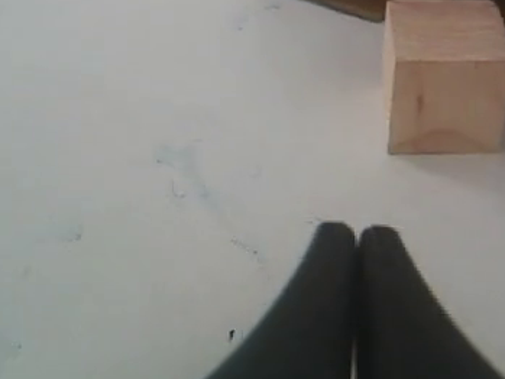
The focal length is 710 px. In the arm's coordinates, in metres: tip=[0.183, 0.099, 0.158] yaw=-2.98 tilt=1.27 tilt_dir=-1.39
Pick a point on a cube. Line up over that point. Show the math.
Cube: at (447, 47)
Going straight down, the gripper lands: below the image
Gap right in the image: about 0.042 m
Gap up in the image: about 0.217 m
Image right, in the arm's axes = (cos(yaw), sin(yaw)) = (cos(-2.98), sin(-2.98)) = (-0.987, -0.161)
Image up, in the arm's axes = (-sin(yaw), cos(yaw)) = (0.161, -0.987)
Move = gap right * image right + gap up * image up = 0.042 * (-0.987, -0.161) + 0.217 * (0.161, -0.987) = (-0.007, -0.221) m
Goal = tip + move = (0.183, 0.099) + (-0.007, -0.221) = (0.176, -0.122) m
Length of the move = sqrt((-0.007)^2 + (-0.221)^2) = 0.221 m
Lined up before moving (within 0.02 m)? 0.221 >= 0.02, so no
